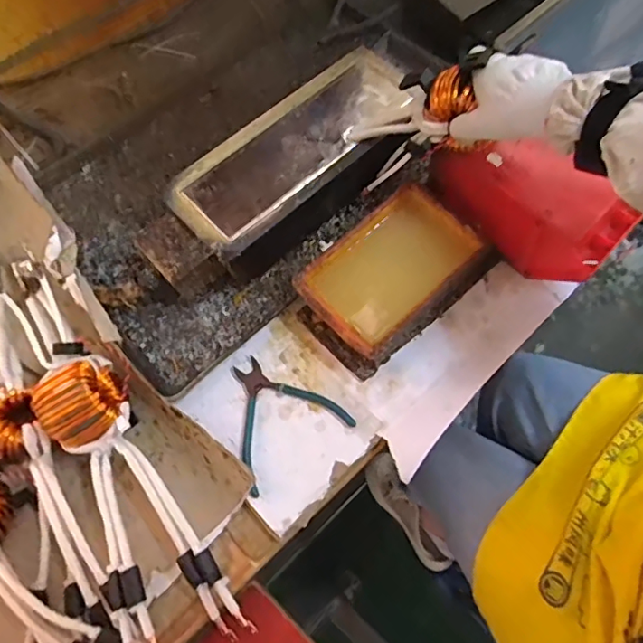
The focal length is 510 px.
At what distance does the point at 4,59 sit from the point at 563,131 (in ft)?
2.887

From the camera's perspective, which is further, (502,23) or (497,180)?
(502,23)

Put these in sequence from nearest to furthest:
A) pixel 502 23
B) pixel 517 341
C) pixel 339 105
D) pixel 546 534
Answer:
pixel 546 534
pixel 517 341
pixel 339 105
pixel 502 23

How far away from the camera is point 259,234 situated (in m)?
0.598

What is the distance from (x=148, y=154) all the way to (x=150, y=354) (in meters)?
0.311

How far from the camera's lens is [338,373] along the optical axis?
609 millimetres

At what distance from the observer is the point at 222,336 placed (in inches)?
25.59

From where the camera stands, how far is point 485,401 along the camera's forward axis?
707 millimetres

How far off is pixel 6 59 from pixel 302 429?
769 millimetres

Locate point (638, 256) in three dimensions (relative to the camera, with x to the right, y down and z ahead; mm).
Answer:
(1023, -209, 1520)

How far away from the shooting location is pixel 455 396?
56.3cm

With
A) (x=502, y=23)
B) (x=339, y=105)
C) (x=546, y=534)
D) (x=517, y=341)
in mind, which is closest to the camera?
(x=546, y=534)

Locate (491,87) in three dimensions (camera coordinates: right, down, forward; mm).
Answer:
(162, -223, 455)

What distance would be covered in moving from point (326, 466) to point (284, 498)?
54 millimetres

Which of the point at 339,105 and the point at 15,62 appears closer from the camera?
the point at 339,105

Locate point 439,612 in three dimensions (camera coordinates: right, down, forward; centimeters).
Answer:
(25.1, 60.0, 109.7)

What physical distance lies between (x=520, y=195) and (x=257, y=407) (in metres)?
0.384

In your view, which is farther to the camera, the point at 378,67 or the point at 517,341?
the point at 378,67

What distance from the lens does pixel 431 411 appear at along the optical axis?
56.6cm

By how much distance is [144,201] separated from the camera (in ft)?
2.458

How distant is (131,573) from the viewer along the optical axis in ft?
1.781

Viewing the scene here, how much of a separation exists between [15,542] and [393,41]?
75.9cm

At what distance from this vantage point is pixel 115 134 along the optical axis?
2.622ft
